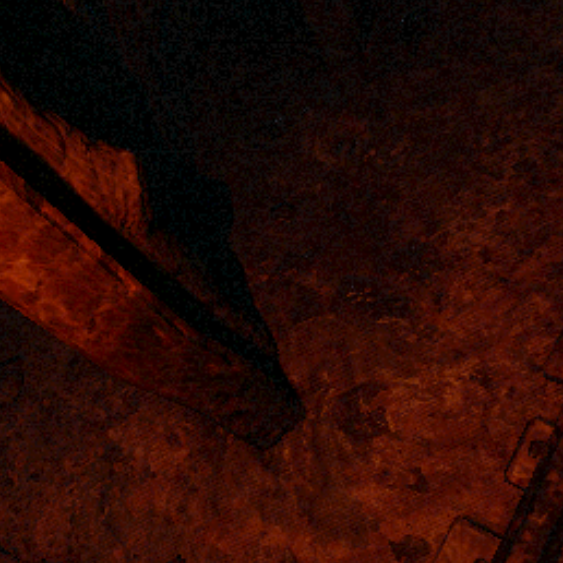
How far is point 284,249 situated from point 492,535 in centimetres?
144

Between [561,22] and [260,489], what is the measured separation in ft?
7.58

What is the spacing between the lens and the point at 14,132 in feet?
4.63

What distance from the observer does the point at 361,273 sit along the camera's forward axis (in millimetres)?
3085

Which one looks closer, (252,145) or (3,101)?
(3,101)

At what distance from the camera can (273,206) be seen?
3.41 meters

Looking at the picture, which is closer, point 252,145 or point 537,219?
point 537,219

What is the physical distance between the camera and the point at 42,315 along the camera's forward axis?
4.97 feet

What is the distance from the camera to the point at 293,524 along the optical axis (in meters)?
2.74

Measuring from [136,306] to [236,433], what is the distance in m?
1.05

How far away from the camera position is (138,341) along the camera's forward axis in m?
1.77

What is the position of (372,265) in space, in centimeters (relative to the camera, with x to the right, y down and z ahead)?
(37, -7, 312)

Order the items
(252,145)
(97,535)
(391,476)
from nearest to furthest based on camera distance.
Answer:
1. (391,476)
2. (97,535)
3. (252,145)

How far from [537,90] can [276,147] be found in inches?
46.8

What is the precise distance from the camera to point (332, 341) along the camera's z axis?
9.50 ft

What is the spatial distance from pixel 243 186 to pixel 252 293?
2.23 ft

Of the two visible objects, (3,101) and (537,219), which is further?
(537,219)

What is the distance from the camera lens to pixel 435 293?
2.96 meters

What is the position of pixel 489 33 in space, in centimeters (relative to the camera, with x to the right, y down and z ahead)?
(88, -108, 322)

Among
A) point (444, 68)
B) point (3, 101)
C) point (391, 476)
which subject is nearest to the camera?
point (3, 101)

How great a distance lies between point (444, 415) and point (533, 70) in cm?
149

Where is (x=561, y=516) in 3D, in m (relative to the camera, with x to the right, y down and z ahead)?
(0.87, 0.75, 2.40)

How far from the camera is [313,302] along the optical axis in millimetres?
3028
